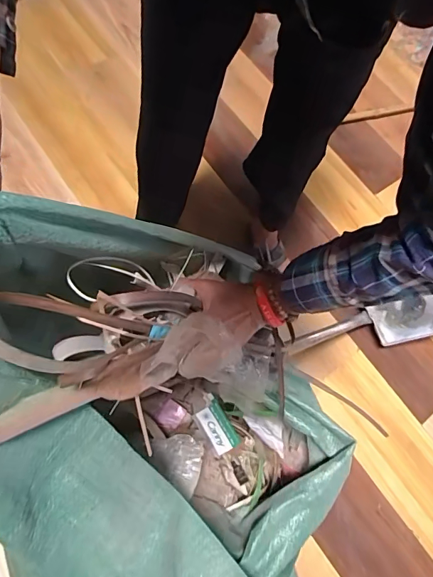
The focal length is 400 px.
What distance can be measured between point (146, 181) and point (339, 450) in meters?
0.58

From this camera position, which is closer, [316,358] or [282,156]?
[282,156]

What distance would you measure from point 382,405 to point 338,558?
378 mm

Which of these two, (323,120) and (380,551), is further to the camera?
(380,551)

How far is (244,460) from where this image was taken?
2.471 feet

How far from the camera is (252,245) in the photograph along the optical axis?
1.14 meters

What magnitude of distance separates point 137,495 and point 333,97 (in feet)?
2.10

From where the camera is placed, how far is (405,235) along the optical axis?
1.138 ft

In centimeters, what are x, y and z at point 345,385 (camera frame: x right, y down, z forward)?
(34.3, 25.5, 108.0)

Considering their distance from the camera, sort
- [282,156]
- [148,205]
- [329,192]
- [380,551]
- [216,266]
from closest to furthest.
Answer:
[216,266]
[282,156]
[148,205]
[380,551]
[329,192]

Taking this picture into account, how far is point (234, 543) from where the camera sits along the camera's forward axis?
1.969 ft

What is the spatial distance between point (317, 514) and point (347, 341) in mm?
600

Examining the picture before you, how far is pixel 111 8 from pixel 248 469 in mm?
1627

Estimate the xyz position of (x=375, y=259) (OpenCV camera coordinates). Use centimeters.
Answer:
(14.8, -2.7, 37.6)

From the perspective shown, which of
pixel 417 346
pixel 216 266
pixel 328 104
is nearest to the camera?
pixel 216 266

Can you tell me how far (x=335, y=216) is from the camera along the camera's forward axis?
129.7cm

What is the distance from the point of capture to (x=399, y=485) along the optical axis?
1.02 metres

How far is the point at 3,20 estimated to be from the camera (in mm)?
312

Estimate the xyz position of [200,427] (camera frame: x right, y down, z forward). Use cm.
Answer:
(-2.7, 24.3, 71.5)

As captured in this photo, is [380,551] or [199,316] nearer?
[199,316]

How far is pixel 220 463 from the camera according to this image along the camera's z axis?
28.74 inches

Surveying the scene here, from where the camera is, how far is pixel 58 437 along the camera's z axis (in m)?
0.41

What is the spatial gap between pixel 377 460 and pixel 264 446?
47.4 cm
